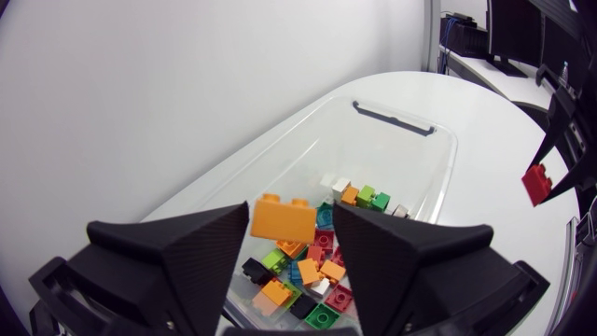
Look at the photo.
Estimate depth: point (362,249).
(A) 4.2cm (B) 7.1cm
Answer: (B)
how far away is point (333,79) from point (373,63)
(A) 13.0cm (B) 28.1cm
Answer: (B)
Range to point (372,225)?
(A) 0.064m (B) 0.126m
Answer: (A)
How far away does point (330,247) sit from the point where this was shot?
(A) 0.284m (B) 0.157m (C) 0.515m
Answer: (A)
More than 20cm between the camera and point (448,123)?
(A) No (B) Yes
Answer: (B)
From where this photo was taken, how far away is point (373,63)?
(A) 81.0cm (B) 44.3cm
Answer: (A)
